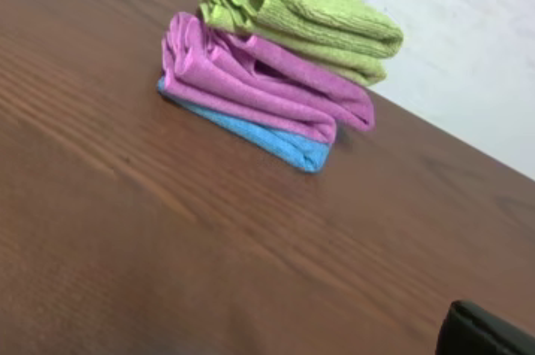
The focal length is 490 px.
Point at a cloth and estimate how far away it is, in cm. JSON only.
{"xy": [290, 146], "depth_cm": 41.3}
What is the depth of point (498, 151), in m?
0.630
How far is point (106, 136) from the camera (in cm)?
34.9
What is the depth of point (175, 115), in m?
0.402
